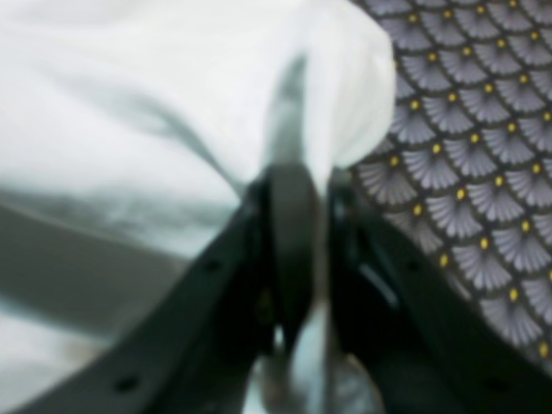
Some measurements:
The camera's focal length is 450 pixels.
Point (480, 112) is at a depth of 250 mm.
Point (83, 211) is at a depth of 173 mm.
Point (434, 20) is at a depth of 273 mm.
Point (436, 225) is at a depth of 216 mm.
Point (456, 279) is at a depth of 206 mm.
